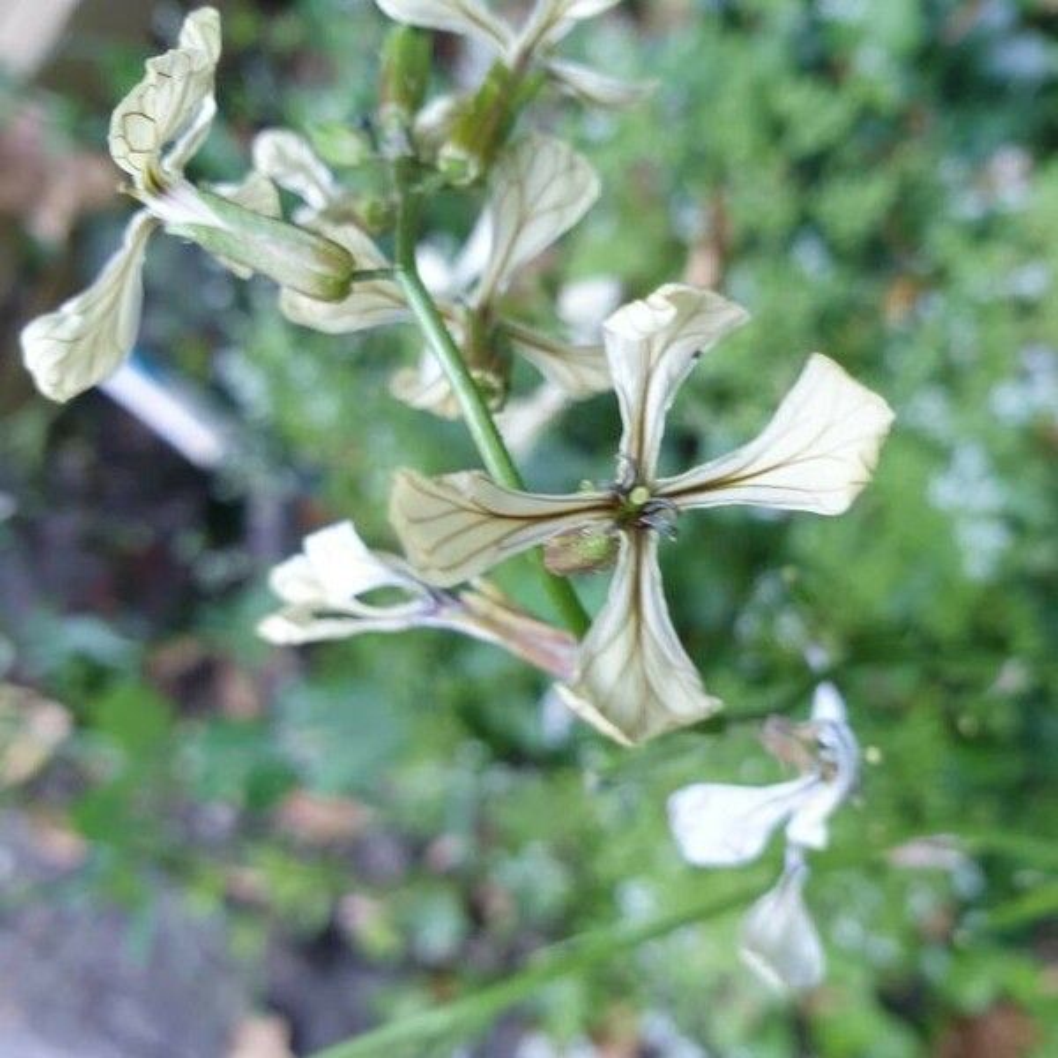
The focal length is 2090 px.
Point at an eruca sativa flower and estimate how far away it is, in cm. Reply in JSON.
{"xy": [760, 817], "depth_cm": 13.5}
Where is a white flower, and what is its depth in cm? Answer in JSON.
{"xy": [648, 503], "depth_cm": 12.0}
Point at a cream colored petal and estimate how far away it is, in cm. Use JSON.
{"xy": [799, 450], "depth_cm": 11.5}
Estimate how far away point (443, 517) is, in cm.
11.1
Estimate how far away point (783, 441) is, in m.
0.116
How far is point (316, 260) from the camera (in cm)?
11.8
